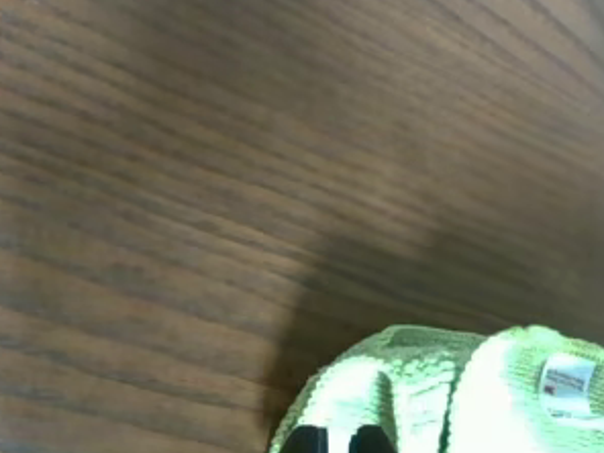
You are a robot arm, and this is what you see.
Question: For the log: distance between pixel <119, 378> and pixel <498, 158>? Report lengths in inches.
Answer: Somewhere around 6.1 in.

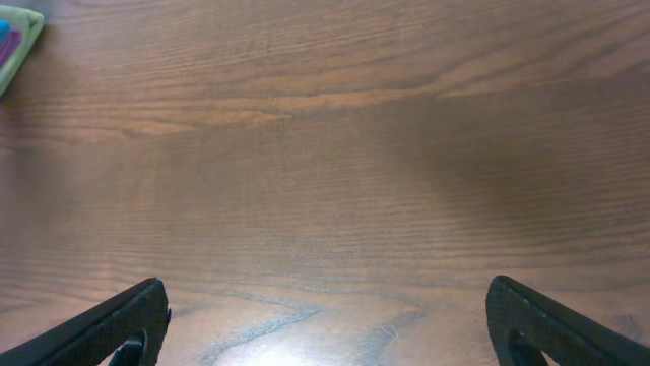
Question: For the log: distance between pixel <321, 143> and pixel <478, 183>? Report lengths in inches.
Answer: Somewhere around 5.5 in.

